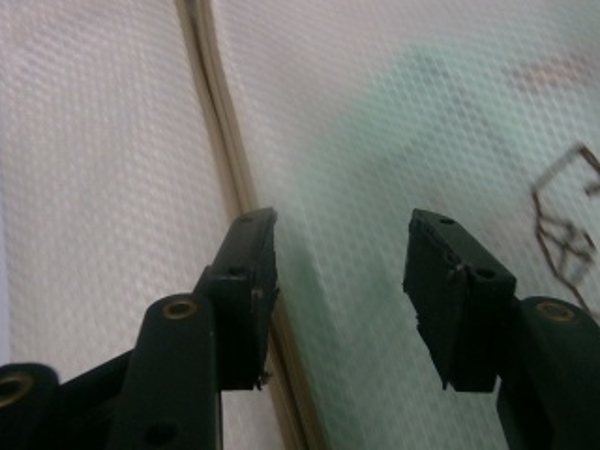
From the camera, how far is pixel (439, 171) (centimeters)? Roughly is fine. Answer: Estimated at 15cm.
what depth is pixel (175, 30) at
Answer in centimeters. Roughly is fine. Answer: Around 17cm.
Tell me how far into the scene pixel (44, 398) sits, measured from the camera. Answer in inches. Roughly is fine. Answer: I'd say 2in.
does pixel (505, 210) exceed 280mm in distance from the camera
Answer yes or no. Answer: No
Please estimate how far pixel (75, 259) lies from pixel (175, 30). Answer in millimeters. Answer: Best guess: 98mm.
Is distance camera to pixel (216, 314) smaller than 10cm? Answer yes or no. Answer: Yes
